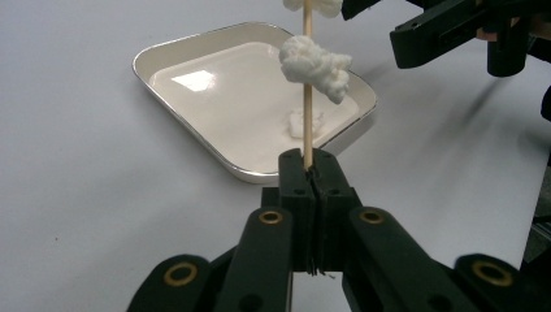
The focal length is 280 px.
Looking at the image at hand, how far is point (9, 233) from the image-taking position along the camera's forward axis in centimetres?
13.0

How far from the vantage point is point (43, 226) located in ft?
0.44

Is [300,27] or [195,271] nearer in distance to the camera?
[195,271]

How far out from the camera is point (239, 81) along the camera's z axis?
236mm

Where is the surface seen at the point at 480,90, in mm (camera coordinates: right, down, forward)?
(227, -73, 310)

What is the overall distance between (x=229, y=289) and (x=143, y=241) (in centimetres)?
10.8

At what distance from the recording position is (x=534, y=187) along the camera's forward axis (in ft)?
0.72

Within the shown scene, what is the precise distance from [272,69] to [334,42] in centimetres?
11.0

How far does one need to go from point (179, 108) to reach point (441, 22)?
17.5 cm

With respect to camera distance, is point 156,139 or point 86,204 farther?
point 156,139

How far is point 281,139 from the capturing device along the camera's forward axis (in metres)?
0.20

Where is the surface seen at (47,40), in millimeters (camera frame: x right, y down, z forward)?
(-186, -94, 228)

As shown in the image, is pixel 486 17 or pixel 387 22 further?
pixel 387 22

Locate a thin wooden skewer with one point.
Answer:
(306, 98)

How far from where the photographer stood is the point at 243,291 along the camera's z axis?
0.05 meters

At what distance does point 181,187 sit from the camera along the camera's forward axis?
16.3 cm

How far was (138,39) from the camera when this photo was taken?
0.25 metres

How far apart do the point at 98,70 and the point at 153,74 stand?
0.138ft
